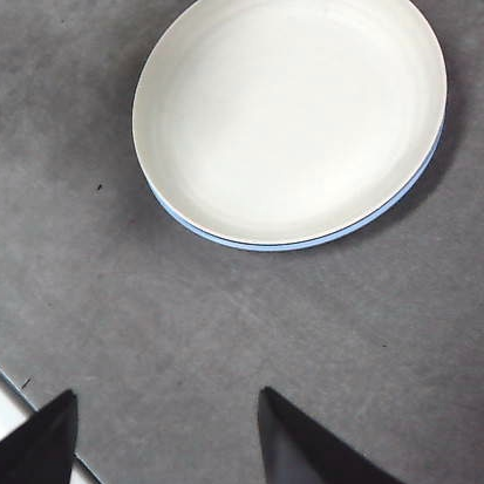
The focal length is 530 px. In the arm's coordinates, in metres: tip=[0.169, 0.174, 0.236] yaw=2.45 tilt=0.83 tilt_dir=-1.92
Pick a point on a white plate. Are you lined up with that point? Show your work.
White plate: at (287, 116)
Where the gripper would land if lowered straight down: (290, 464)
Offset right in the image ~ 0.020 m
Offset up in the image ~ 0.230 m
Image right, in the arm's axes = (cos(yaw), sin(yaw)) = (cos(2.45), sin(2.45)) = (-0.770, 0.638)
Image up, in the arm's axes = (-sin(yaw), cos(yaw)) = (-0.638, -0.770)
Move = offset right * image right + offset up * image up = 0.020 * (-0.770, 0.638) + 0.230 * (-0.638, -0.770) = (-0.162, -0.164) m
New position = tip + move = (0.169, 0.174) + (-0.162, -0.164) = (0.007, 0.010) m
Distance to move = sqrt((-0.162)**2 + (-0.164)**2) = 0.231 m
Lined up (within 0.02 m)? 0.231 >= 0.02, so no
